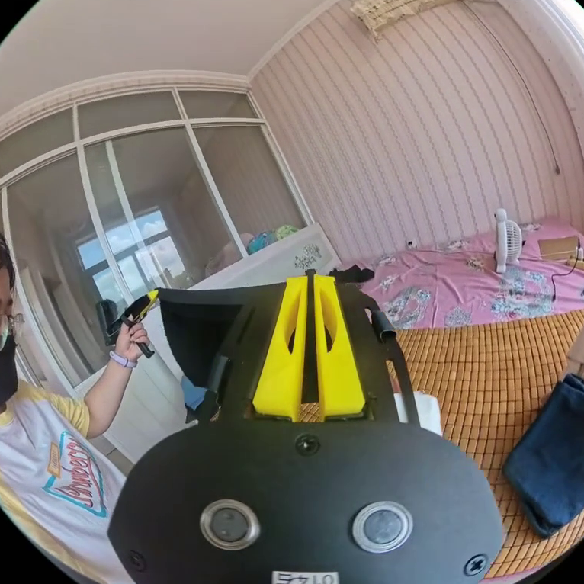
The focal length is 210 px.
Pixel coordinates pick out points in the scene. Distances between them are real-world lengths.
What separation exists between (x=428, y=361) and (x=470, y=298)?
41.0cm

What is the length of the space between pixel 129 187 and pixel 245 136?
1.205m

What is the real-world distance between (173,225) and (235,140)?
104.6 centimetres

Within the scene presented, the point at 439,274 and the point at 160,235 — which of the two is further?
the point at 160,235

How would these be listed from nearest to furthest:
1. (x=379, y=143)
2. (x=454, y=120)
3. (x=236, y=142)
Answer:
(x=454, y=120), (x=379, y=143), (x=236, y=142)

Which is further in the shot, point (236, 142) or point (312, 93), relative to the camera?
point (236, 142)

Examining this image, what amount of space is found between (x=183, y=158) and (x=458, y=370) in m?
2.092

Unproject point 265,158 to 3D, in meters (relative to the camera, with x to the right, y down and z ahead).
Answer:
(-0.282, -1.315, 1.860)

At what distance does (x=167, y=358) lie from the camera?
1.113m

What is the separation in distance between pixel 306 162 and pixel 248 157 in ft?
1.847

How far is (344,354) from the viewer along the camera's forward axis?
0.238 feet

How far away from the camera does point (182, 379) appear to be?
43.99 inches

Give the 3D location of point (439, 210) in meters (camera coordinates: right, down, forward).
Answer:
(1.162, -0.626, 1.346)

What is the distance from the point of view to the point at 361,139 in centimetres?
141.3

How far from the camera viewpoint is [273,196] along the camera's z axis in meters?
1.936

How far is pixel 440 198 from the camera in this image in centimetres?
129.5

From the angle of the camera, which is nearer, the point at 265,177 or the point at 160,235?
the point at 160,235

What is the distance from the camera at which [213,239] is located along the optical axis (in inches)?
60.54

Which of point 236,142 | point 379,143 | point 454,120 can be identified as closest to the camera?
point 454,120

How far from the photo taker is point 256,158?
180.8 cm

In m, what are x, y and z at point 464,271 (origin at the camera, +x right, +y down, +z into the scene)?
(0.951, -0.095, 0.932)

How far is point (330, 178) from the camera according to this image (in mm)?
1763

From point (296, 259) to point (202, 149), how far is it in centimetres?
127.9
